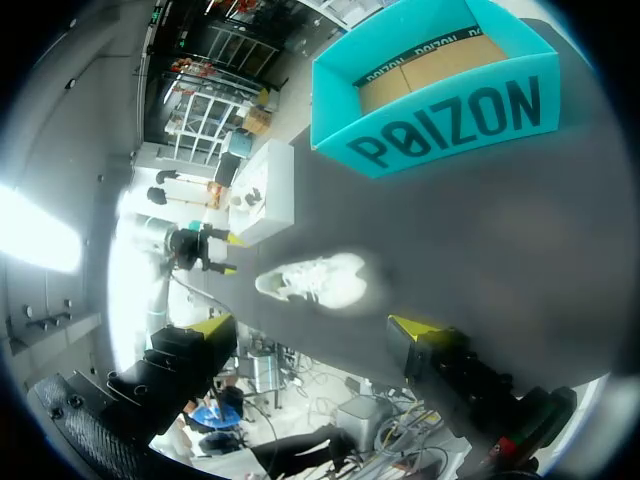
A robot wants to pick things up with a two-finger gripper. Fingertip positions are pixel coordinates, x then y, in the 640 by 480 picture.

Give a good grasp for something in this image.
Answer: [[303, 259], [306, 301]]

